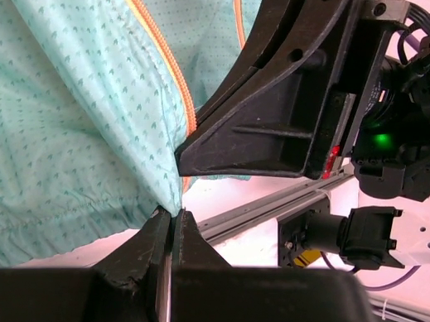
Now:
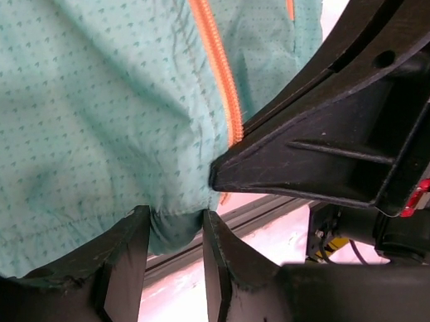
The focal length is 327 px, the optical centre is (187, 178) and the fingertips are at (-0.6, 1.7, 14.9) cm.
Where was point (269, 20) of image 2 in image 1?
[225, 56]
